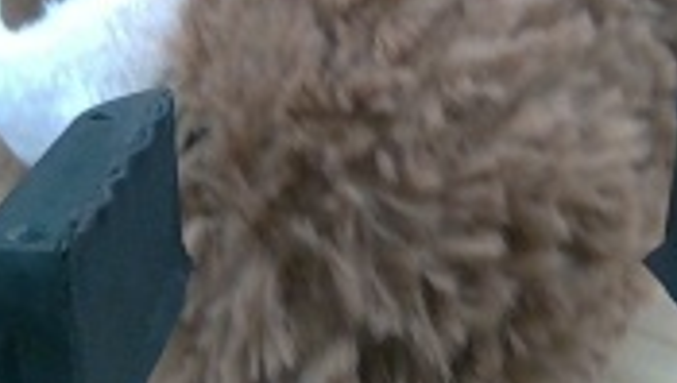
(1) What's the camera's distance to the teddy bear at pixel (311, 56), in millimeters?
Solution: 125 millimeters.
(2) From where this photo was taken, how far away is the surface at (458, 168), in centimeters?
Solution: 12.5 centimeters.
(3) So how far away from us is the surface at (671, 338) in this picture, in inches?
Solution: 7.2 inches.
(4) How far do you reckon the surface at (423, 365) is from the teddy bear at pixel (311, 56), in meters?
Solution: 0.050 meters.
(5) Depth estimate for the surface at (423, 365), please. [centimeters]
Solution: 13.0 centimeters.
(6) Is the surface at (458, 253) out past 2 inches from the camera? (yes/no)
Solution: Yes.
